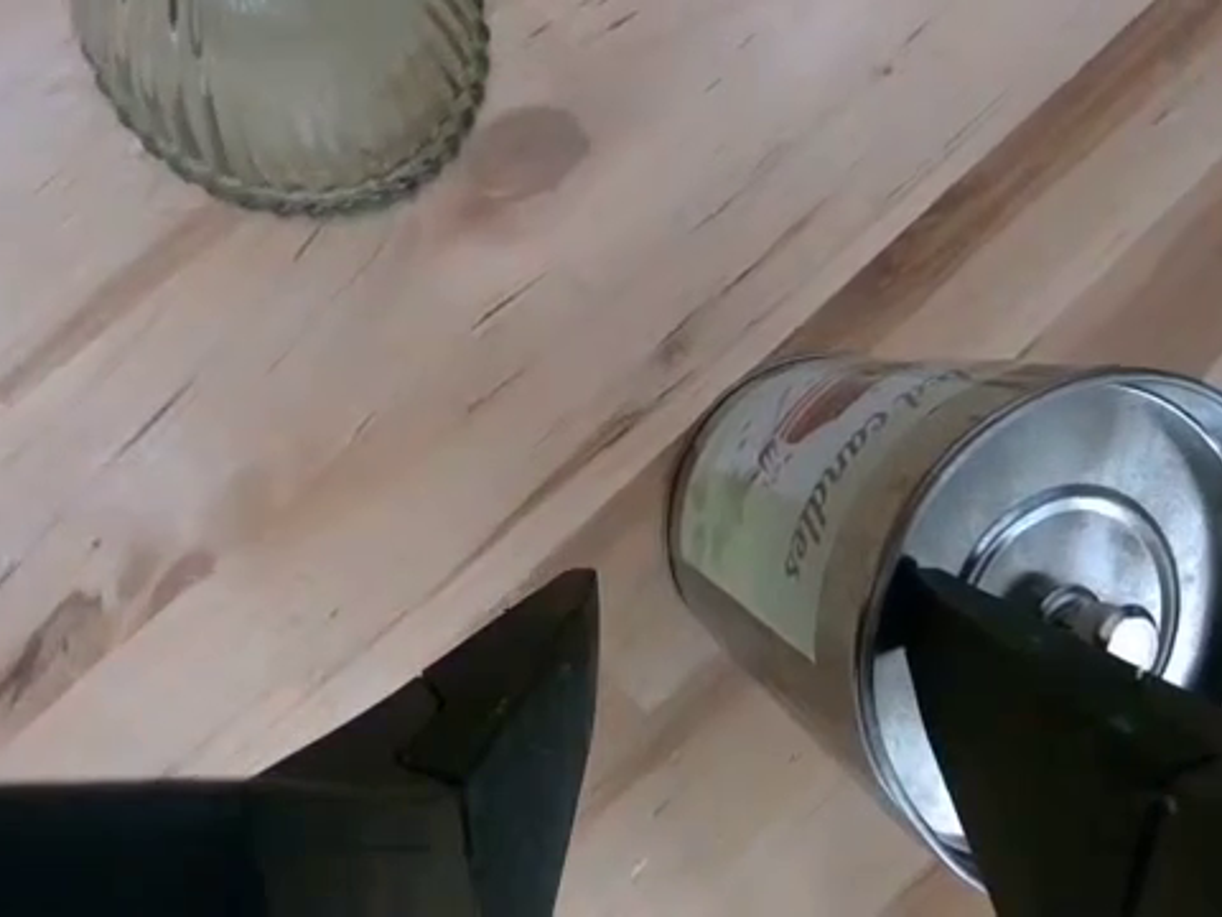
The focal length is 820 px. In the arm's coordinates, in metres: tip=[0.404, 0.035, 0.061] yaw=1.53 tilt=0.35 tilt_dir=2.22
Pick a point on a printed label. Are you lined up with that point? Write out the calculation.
Printed label: at (810, 429)
Where the gripper would land: (645, 505)
Offset right in the picture ≈ 0.016 m
Offset up in the picture ≈ 0.021 m
Picture right, in the arm's axes = (cos(yaw), sin(yaw)) = (cos(1.53), sin(1.53)) = (0.041, 0.999)
Picture up, in the arm's axes = (-sin(yaw), cos(yaw)) = (-0.999, 0.041)
Move = offset right * picture right + offset up * picture up = 0.016 * (0.041, 0.999) + 0.021 * (-0.999, 0.041) = (-0.020, 0.017) m
Goal = tip + move = (0.404, 0.035) + (-0.020, 0.017) = (0.384, 0.052) m
Distance to move = sqrt((-0.020)^2 + 0.017^2) = 0.026 m
Lined up (within 0.02 m)? 0.026 >= 0.02, so no
